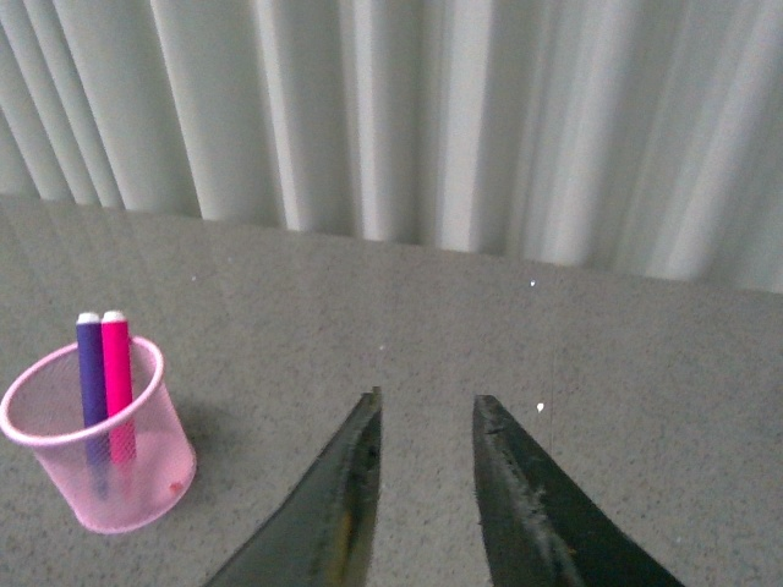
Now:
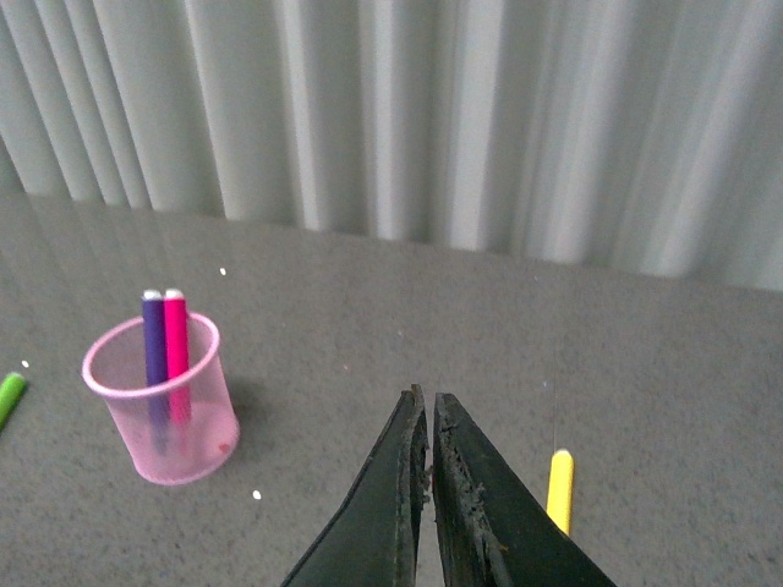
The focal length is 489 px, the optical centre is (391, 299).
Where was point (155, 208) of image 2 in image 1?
[128, 208]
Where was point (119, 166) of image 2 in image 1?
[88, 165]
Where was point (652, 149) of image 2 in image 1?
[660, 141]
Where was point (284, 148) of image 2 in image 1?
[262, 143]
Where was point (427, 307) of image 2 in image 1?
[413, 317]
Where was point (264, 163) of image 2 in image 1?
[241, 159]
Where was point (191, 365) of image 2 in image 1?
[135, 396]
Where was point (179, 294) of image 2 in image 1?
[119, 315]
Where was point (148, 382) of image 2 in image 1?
[83, 421]
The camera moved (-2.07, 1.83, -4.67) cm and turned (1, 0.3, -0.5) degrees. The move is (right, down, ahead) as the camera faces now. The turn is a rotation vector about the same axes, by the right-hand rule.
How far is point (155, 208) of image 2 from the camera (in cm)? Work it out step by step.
Same point in image 1: (128, 208)
Lens distortion: small
With the camera's turn undone = (128, 208) rotated by (-1, -0.3, 0.5) degrees = (126, 214)
Shift in x = 126 - 155 = -29 px
Pixels from centre = 126 - 391 = -265 px
Depth = (focal length * move right - pixels from centre * move ahead) / shift = (489 * (-2.07) - (-265) * (-4.67)) / (-29) = (-1012.23 - 1237.55) / (-29) = -2249.78 / (-29) = 77.6 cm
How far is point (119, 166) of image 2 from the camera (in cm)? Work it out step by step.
Same point in image 1: (88, 165)
Lens distortion: small
With the camera's turn undone = (88, 165) rotated by (-1, -0.3, 0.5) degrees = (87, 171)
Shift in x = 87 - 119 = -32 px
Pixels from centre = 87 - 391 = -304 px
Depth = (focal length * move right - pixels from centre * move ahead) / shift = (489 * (-2.07) - (-304) * (-4.67)) / (-32) = (-1012.23 - 1419.68) / (-32) = -2431.91 / (-32) = 76.0 cm
